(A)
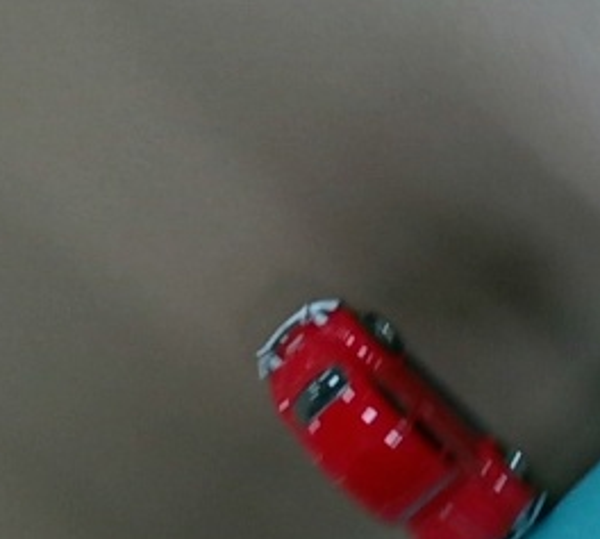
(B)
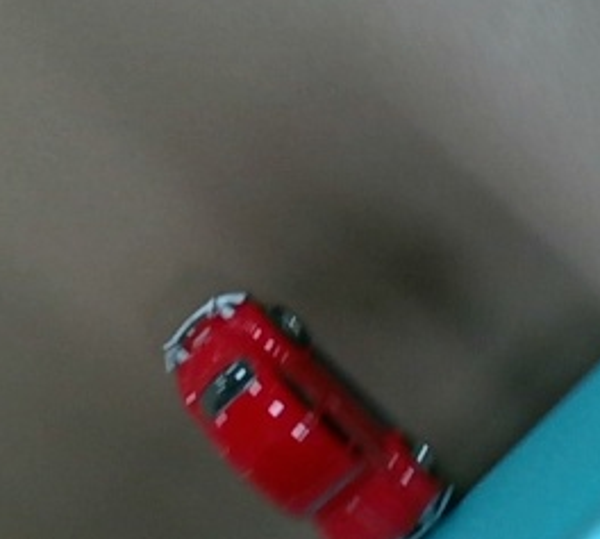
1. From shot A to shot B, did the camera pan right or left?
right
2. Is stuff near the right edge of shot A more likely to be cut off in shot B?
no
